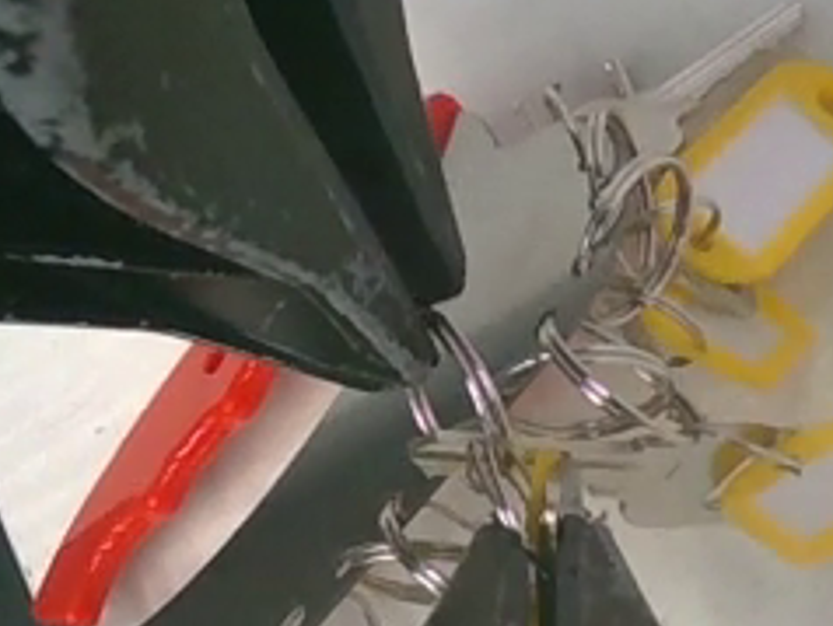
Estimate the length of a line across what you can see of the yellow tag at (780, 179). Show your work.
Actual span ≈ 2.1 cm
Opposite edges: (720, 120), (822, 221)
Span in pixels = √((822 − 720)² + (221 − 120)²) = 144 px
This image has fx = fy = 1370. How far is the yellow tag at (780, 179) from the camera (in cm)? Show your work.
Distance from the camera = focal length × actual span / span in pixels = 1370 × 2.1 / 144 = 20.0 cm
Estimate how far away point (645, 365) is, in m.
0.165
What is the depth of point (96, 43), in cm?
7.9
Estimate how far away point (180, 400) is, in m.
0.225
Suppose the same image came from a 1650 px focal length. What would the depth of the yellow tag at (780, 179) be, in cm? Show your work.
Distance from the camera = focal length × actual span / span in pixels = 1650 × 2.1 / 144 = 24.1 cm
